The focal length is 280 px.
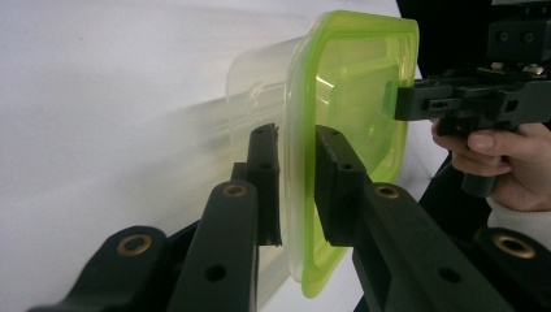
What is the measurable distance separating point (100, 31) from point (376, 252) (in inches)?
5.34

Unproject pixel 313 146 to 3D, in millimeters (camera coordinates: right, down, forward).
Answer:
(13, -4, 99)

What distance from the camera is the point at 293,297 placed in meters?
0.17

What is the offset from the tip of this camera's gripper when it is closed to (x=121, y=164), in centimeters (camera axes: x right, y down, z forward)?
(-6.8, 0.8, 0.7)

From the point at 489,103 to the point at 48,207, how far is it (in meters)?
0.24

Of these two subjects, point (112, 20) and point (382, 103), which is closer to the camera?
point (112, 20)

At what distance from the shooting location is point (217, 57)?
0.17m

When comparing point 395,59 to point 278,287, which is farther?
point 395,59

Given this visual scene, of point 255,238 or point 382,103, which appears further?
point 382,103

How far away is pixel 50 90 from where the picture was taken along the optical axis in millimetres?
102

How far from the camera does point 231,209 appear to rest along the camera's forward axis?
6.7 cm

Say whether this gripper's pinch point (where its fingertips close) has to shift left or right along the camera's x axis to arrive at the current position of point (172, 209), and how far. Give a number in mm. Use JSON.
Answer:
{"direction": "left", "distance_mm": 51}

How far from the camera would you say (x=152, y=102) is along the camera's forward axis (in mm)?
130

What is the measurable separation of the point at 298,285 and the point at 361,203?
0.12m

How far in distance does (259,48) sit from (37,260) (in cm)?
16.1

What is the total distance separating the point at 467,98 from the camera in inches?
7.59

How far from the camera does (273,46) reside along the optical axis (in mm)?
203

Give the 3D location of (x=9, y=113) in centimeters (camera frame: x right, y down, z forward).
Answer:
(-8.8, -1.4, 9.3)

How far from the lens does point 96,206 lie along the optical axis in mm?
105

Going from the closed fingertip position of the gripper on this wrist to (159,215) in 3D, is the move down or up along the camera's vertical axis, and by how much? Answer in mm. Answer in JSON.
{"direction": "down", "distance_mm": 30}

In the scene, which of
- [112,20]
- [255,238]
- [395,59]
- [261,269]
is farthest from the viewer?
[395,59]

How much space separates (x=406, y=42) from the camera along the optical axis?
0.625 feet

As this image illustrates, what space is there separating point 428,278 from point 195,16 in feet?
0.54

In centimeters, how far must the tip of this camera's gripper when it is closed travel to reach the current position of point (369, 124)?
11.4

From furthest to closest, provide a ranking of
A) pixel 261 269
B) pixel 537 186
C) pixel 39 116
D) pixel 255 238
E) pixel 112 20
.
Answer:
pixel 537 186
pixel 261 269
pixel 112 20
pixel 39 116
pixel 255 238

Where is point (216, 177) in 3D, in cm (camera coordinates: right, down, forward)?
(-3.1, 1.1, 14.6)

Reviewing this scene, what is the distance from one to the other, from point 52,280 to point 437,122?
26.5 centimetres
